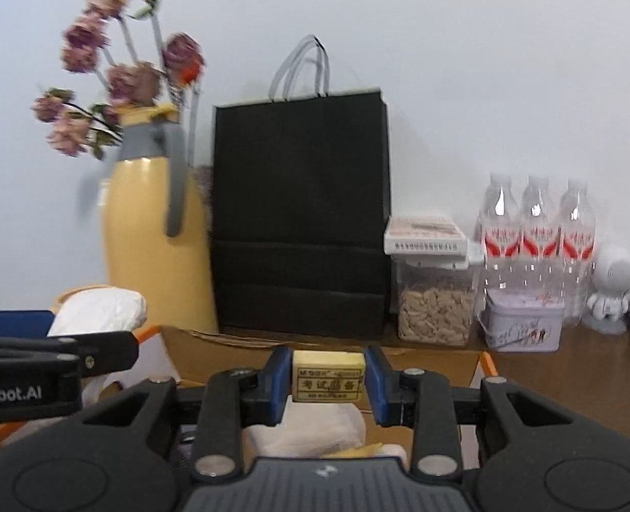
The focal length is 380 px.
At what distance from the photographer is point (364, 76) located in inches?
21.25

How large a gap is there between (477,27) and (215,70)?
1.469 feet

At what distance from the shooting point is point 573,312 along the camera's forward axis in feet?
1.561

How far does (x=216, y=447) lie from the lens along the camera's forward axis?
0.202 ft

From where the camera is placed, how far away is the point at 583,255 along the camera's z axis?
17.72 inches

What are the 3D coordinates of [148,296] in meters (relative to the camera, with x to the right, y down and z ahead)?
(-0.198, 0.048, 0.418)

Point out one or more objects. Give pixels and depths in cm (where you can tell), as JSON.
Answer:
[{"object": "open orange-edged cardboard box", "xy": [433, 362]}, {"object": "small yellow eraser", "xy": [327, 377], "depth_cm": 12.5}]

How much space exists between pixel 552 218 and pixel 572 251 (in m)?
0.059

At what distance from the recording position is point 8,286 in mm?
928

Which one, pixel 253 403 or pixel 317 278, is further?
pixel 317 278

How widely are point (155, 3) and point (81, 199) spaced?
559 mm

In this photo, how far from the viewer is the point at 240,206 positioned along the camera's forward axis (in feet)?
1.737

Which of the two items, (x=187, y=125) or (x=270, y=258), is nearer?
(x=270, y=258)

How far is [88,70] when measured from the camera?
0.489 m

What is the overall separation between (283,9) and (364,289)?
1.576 feet

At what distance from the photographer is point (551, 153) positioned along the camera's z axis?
483mm

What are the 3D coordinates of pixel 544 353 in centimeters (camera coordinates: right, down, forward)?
(29.6, 12.6, 41.3)

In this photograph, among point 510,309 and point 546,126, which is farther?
point 546,126
